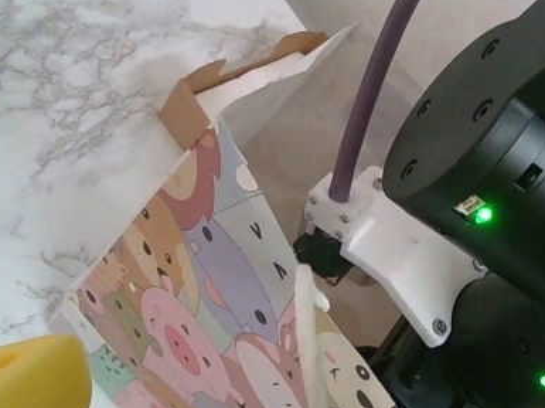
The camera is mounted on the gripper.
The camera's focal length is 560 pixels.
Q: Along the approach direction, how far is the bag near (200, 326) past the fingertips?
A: about 11.1 centimetres
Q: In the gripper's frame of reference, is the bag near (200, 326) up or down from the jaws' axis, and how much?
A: 9.4 centimetres down
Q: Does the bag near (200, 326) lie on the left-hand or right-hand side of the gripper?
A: left
